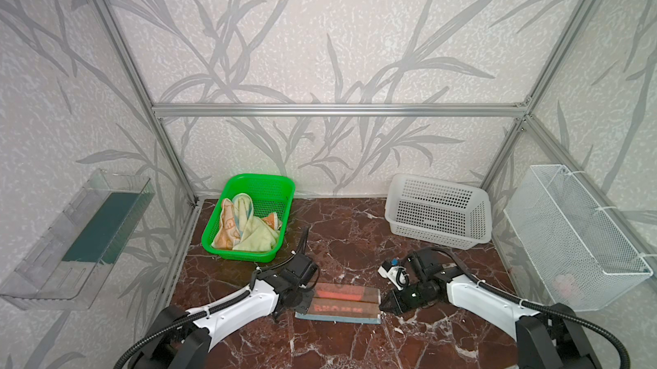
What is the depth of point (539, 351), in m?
0.443
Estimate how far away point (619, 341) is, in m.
0.418
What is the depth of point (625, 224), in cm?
66.7
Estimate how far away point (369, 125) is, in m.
1.040
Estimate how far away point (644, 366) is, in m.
0.641
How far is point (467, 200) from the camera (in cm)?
115.8
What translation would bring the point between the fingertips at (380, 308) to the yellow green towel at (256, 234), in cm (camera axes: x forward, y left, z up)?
16.8, 39.6, 20.7
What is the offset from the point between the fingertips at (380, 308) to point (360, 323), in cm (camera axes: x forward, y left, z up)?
3.5, 5.2, -5.7
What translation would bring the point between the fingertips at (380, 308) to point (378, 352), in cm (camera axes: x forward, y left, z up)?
-1.7, 0.8, -11.9
